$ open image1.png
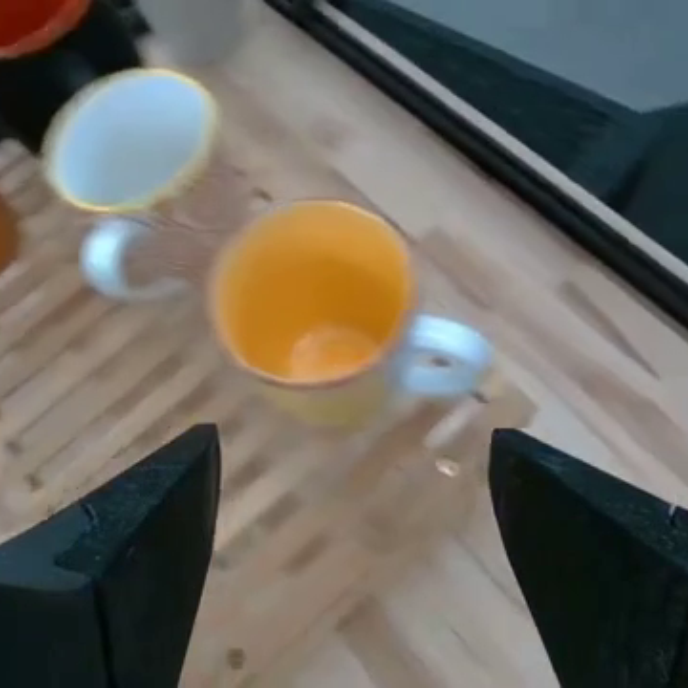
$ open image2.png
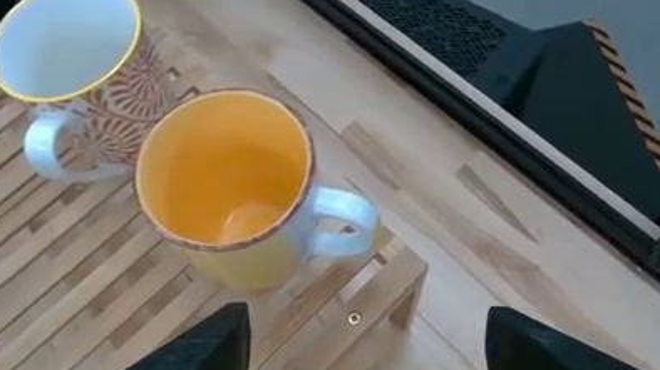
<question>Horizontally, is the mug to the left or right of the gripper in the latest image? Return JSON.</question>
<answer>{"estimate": "left"}</answer>
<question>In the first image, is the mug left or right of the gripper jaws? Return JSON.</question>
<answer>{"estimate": "left"}</answer>
